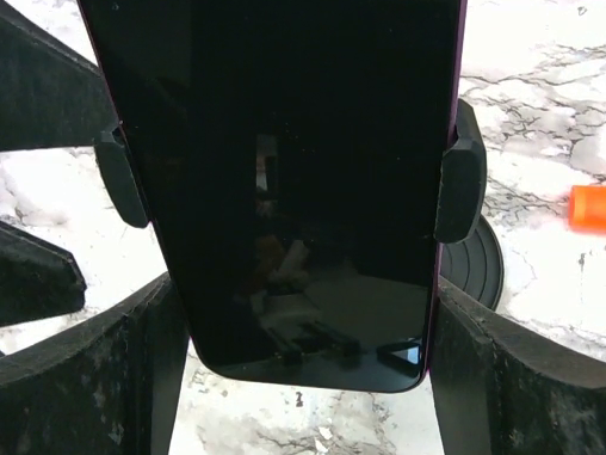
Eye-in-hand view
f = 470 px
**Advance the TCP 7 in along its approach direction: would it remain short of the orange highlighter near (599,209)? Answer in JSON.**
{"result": false}

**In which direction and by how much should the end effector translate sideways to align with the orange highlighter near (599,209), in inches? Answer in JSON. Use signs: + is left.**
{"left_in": -6.6}

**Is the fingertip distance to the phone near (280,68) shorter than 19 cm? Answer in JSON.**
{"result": true}

